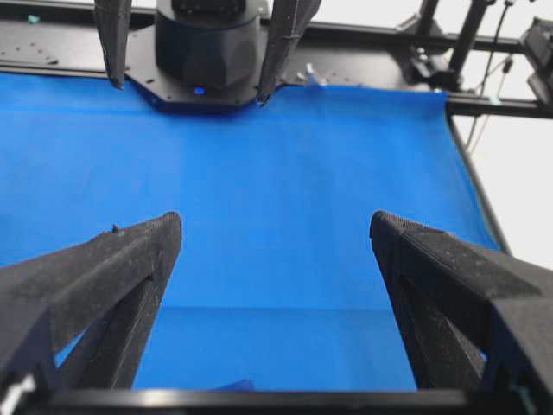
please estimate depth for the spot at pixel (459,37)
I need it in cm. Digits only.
73.0
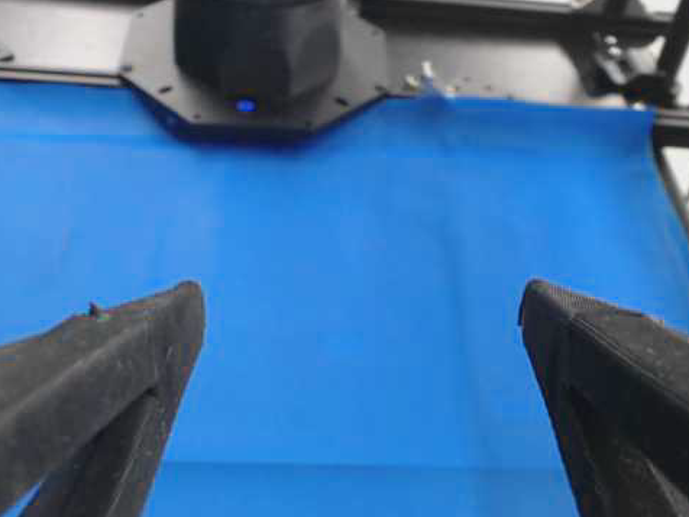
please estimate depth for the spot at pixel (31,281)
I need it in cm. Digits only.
53.8
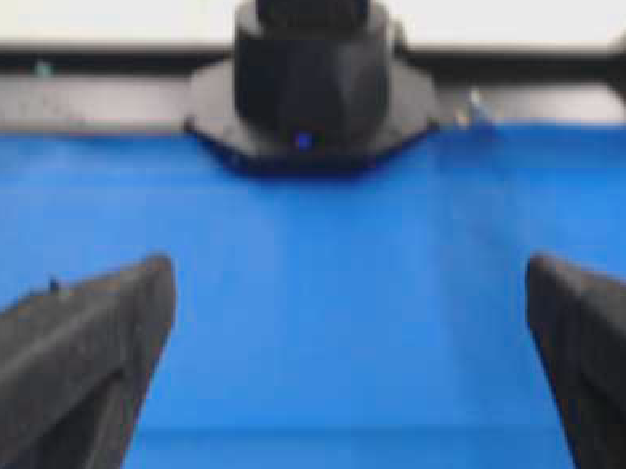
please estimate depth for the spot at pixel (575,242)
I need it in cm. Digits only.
67.8
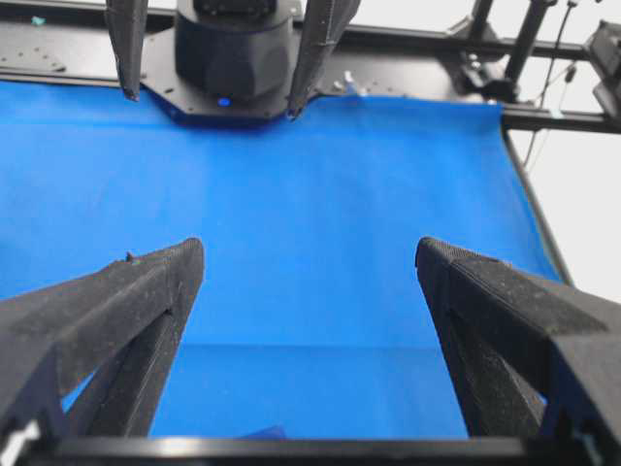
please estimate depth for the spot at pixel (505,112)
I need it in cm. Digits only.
69.0
